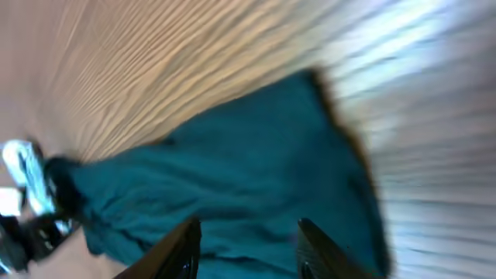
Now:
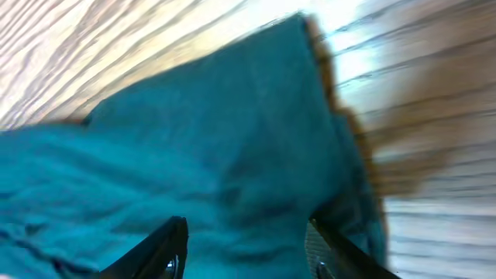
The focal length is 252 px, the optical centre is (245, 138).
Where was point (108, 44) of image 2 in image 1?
[178, 84]
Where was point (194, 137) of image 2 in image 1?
[231, 145]
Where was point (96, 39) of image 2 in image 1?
[170, 81]
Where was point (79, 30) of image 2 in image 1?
[161, 75]
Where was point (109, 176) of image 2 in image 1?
[177, 173]
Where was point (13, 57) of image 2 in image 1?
[120, 92]
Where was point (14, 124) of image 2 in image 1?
[117, 136]
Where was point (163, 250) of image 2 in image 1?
on the gripper
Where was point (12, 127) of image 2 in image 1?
[116, 138]
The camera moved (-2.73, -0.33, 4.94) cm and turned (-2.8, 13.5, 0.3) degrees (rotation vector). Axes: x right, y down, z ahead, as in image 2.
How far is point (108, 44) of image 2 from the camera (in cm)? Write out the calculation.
Same point in image 1: (178, 84)
Lens distortion: small
Without the rotation = (178, 84) rotated by (2.8, -13.5, -0.3) degrees = (107, 65)
Shift in y = 65 - 44 = 21 px
Pixels from centre = 65 - 138 = -73 px
Depth = (focal length * move down - pixels from centre * move ahead) / shift = (252 * (-0.33) - (-73) * 4.94) / 21 = (-83.16 - (-360.62)) / 21 = 277.46 / 21 = 13.2 cm
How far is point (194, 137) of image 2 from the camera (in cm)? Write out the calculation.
Same point in image 1: (231, 145)
Lens distortion: small
Without the rotation = (231, 145) rotated by (2.8, -13.5, -0.3) degrees = (169, 133)
Shift in x = 169 - 194 = -25 px
Pixels from centre = 169 - 245 = -76 px
Depth = (focal length * move right - pixels from centre * move ahead) / shift = (252 * (-2.73) - (-76) * 4.94) / (-25) = (-687.96 - (-375.44)) / (-25) = -312.52 / (-25) = 12.5 cm
